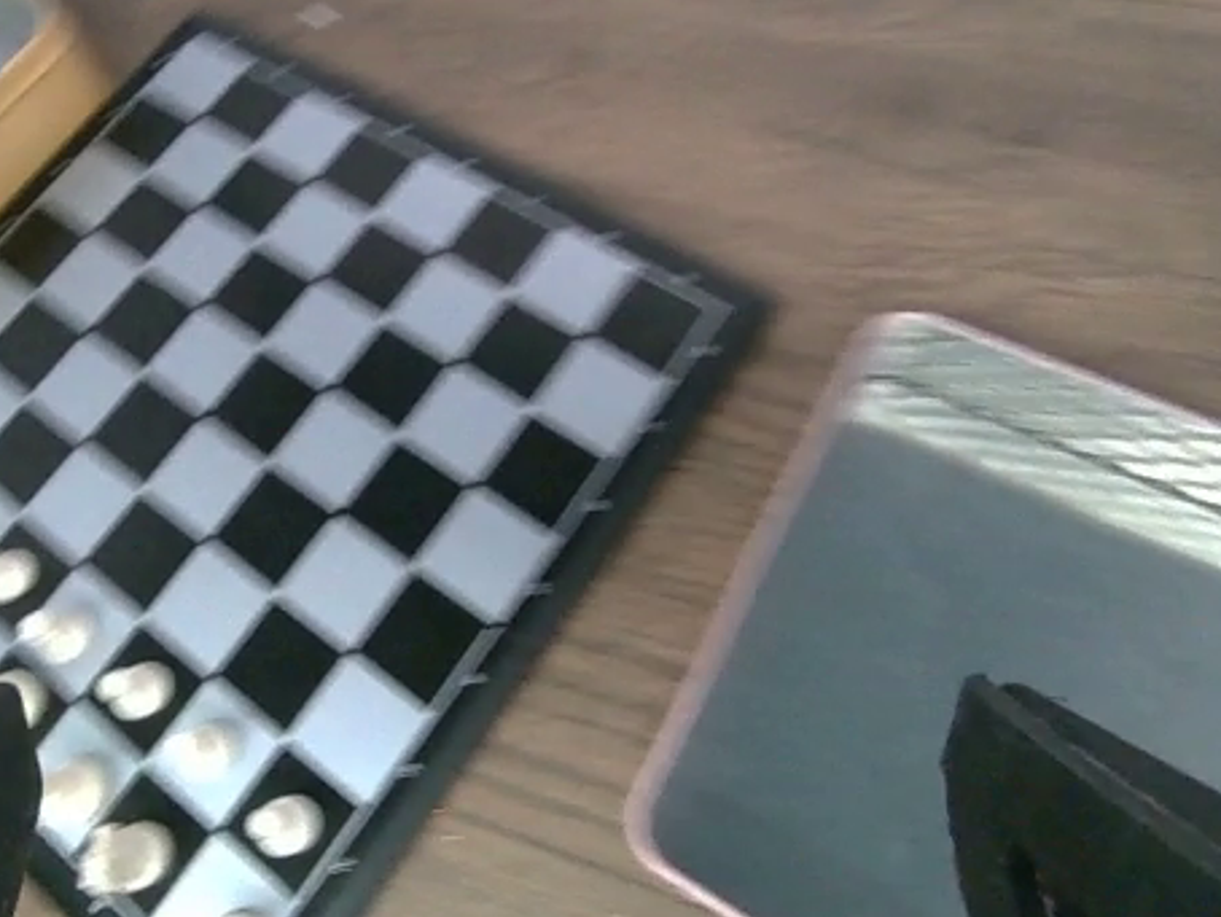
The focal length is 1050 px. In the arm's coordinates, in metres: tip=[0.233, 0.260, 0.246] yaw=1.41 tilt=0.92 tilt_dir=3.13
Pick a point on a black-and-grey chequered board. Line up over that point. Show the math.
Black-and-grey chequered board: pixel (318, 393)
Where the gripper would land: (635, 859)
Offset right in the picture: about -0.098 m
Offset up in the picture: about 0.145 m
Picture right, in the arm's axes = (cos(yaw), sin(yaw)) = (cos(1.41), sin(1.41)) = (0.160, 0.987)
Picture up, in the arm's axes = (-sin(yaw), cos(yaw)) = (-0.987, 0.160)
Move = offset right * picture right + offset up * picture up = -0.098 * (0.160, 0.987) + 0.145 * (-0.987, 0.160) = (-0.159, -0.074) m
New position = tip + move = (0.233, 0.260) + (-0.159, -0.074) = (0.074, 0.186) m
Length of the move = sqrt((-0.159)^2 + (-0.074)^2) = 0.175 m
Lined up before the move (within 0.02 m)? 0.175 >= 0.02, so no
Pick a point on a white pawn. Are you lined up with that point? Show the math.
White pawn: pixel (138, 689)
Where the gripper would land: (635, 859)
Offset right in the picture: about -0.147 m
Offset up in the picture: about 0.046 m
Picture right, in the arm's axes = (cos(yaw), sin(yaw)) = (cos(1.41), sin(1.41)) = (0.160, 0.987)
Picture up, in the arm's axes = (-sin(yaw), cos(yaw)) = (-0.987, 0.160)
Move = offset right * picture right + offset up * picture up = -0.147 * (0.160, 0.987) + 0.046 * (-0.987, 0.160) = (-0.069, -0.138) m
New position = tip + move = (0.233, 0.260) + (-0.069, -0.138) = (0.164, 0.122) m
Length of the move = sqrt((-0.069)^2 + (-0.138)^2) = 0.154 m
Lined up (within 0.02 m)? 0.154 >= 0.02, so no
